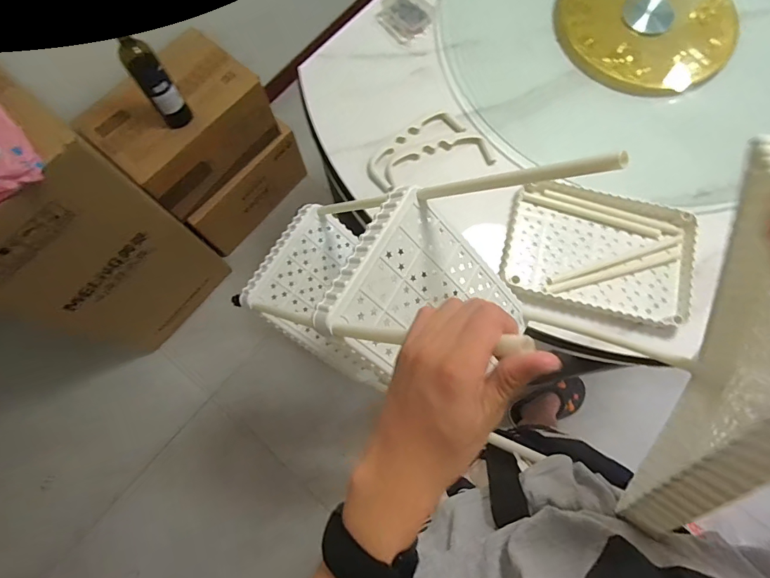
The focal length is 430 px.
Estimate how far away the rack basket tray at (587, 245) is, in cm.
69.0
